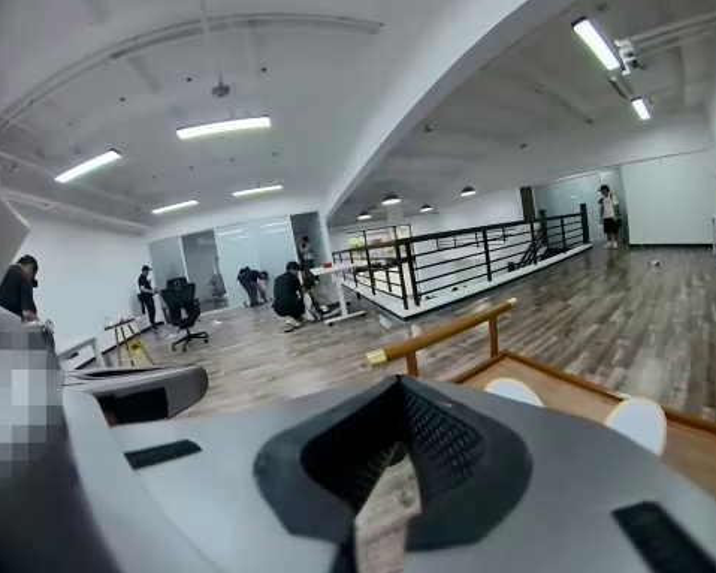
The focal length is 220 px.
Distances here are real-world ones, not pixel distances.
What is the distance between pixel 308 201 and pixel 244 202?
1.696m

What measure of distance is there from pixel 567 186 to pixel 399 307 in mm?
5776

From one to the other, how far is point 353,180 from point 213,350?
338.6 cm

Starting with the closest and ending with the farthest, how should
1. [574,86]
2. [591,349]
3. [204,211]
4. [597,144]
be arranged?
[591,349] → [574,86] → [597,144] → [204,211]

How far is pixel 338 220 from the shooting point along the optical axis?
19.831ft

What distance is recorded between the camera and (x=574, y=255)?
3.798 m

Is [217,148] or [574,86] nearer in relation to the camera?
[574,86]

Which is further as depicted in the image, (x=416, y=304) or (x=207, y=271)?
(x=207, y=271)

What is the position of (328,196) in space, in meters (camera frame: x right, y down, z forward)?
(-0.833, -2.327, 5.722)

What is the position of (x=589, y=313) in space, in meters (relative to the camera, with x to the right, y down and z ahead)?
(2.216, 0.318, 1.513)

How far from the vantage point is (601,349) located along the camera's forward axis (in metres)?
1.041

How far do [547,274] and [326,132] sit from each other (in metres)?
5.014

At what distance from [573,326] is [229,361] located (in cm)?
363.8

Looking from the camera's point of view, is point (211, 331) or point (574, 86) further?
point (211, 331)

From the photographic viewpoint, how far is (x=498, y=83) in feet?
7.435

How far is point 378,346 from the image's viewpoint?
224.4 cm

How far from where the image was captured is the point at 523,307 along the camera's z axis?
2.162 meters

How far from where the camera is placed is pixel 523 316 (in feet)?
6.447

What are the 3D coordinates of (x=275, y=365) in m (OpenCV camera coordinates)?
(-0.850, 0.806, 2.277)

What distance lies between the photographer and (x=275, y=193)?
5.653m

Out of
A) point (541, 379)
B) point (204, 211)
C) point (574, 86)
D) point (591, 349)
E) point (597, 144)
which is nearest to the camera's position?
point (541, 379)

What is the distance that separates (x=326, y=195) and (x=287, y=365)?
484.1cm

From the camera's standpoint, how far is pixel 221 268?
575.5 centimetres
